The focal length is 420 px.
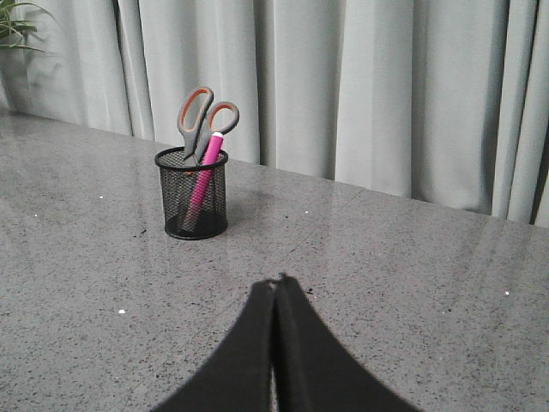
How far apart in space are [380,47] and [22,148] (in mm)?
722

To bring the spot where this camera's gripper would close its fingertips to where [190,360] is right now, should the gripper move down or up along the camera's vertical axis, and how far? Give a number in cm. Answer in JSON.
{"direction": "down", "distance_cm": 10.0}

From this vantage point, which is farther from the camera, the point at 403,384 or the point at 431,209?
the point at 431,209

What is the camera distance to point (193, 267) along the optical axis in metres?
0.47

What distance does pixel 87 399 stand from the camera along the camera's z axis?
0.31 m

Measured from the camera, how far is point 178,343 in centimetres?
35.9

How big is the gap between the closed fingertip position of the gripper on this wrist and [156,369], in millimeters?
258

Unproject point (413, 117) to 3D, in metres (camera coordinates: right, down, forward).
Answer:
(0.208, -0.122, 0.645)

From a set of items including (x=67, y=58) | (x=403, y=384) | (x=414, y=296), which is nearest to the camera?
(x=403, y=384)

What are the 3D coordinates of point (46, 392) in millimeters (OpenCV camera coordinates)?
(-170, 143, 311)

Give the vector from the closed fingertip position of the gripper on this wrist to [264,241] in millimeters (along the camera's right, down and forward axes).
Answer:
(-17, 24, 407)

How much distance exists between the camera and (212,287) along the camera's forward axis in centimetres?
43.4

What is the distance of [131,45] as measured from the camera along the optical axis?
0.86 meters

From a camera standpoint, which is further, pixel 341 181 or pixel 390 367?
pixel 341 181

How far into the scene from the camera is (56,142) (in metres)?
0.91

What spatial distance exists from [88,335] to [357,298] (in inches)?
9.84

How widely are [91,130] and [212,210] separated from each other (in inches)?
24.34

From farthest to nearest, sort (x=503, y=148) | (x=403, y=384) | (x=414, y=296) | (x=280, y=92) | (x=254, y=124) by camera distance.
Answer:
(x=254, y=124) → (x=280, y=92) → (x=503, y=148) → (x=414, y=296) → (x=403, y=384)

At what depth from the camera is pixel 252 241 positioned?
524 mm

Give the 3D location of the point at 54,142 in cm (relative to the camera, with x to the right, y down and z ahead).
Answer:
(-47.6, -11.6, 90.3)

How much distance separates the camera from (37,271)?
45.5 centimetres

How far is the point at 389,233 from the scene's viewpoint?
21.58 inches

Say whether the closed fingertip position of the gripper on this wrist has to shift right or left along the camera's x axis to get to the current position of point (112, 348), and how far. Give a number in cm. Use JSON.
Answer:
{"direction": "left", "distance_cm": 13.8}

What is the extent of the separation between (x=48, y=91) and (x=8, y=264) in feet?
2.48

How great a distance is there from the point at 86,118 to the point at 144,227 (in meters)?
0.61

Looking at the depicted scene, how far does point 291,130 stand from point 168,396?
0.51 m

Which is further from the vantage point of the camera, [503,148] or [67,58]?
[67,58]
